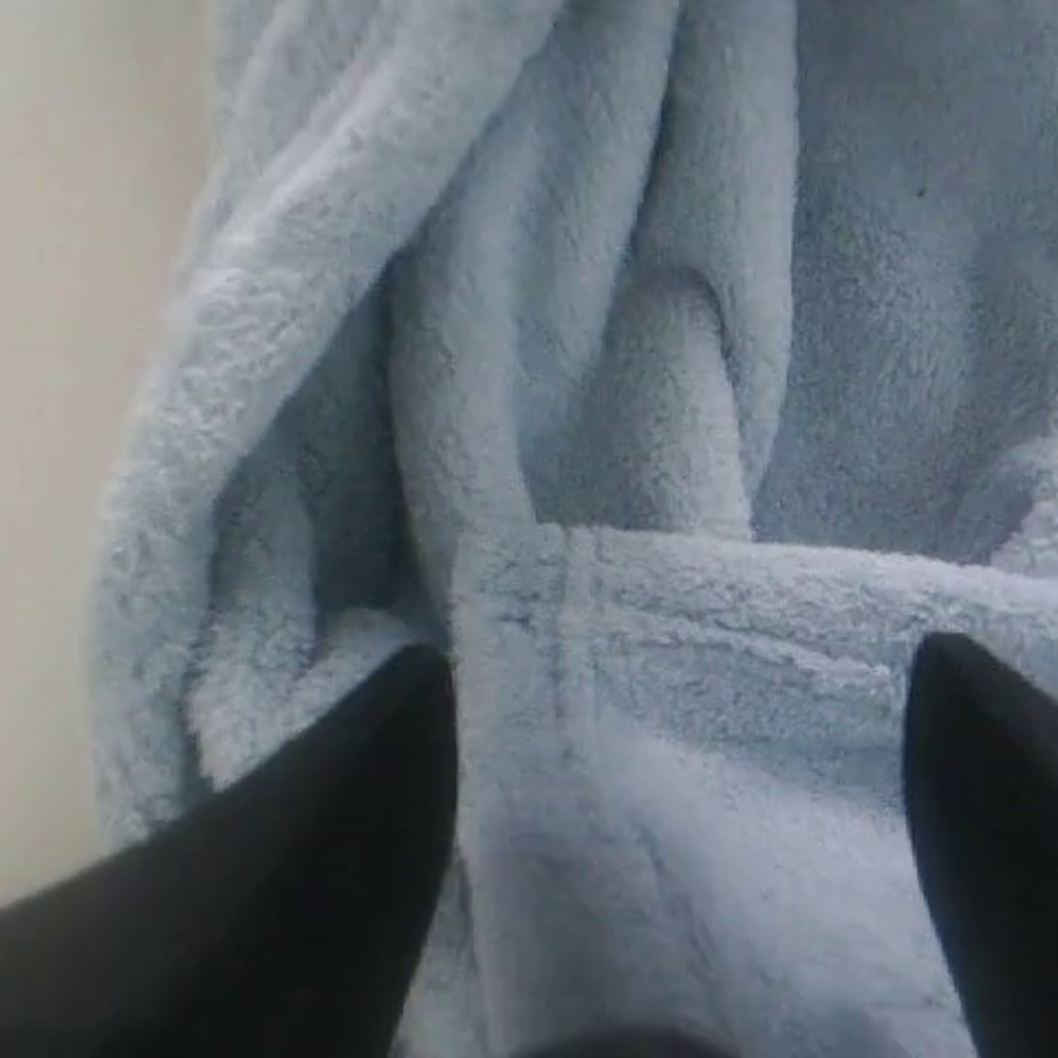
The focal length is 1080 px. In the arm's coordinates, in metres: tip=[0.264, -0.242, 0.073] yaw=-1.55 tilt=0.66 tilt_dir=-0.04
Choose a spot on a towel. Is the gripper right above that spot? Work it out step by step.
Towel: at (657, 358)
Where the gripper would land: (670, 788)
Gap right in the picture ≈ -0.004 m
Gap up in the picture ≈ 0.071 m
Picture right, in the arm's axes = (cos(yaw), sin(yaw)) = (cos(-1.55), sin(-1.55)) = (0.021, -1.000)
Picture up, in the arm's axes = (-sin(yaw), cos(yaw)) = (1.000, 0.021)
Move = gap right × picture right + gap up × picture up = -0.004 × (0.021, -1.000) + 0.071 × (1.000, 0.021) = (0.071, 0.005) m
Goal = tip + move = (0.264, -0.242) + (0.071, 0.005) = (0.335, -0.237) m
Distance to move = √(0.071² + 0.005²) = 0.071 m
Lined up (within 0.02 m)? 0.071 ≥ 0.02, so no
